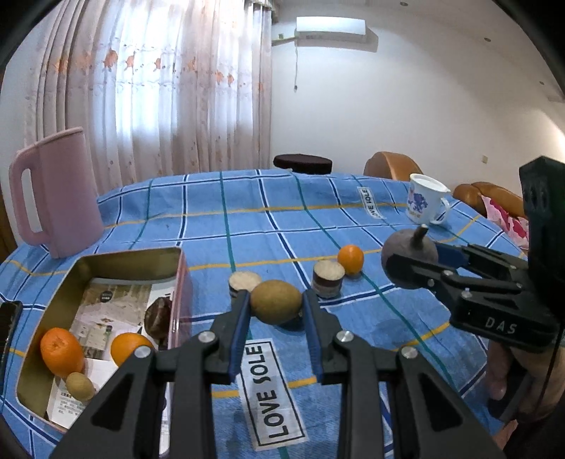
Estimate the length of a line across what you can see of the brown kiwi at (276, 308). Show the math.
True size ≈ 2.5 cm
Opposite edges: (276, 279), (276, 325)
Size in pixels = 325 - 279 = 46 px
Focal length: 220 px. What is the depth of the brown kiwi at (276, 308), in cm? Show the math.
Distance from the camera = focal length × true size / size in pixels = 220 × 2.5 / 46 = 12.0 cm
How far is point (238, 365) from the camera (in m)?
0.07
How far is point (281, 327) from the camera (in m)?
0.19
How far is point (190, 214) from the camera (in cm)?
37.7
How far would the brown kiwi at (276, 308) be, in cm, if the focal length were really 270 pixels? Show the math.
Distance from the camera = focal length × true size / size in pixels = 270 × 2.5 / 46 = 14.7 cm
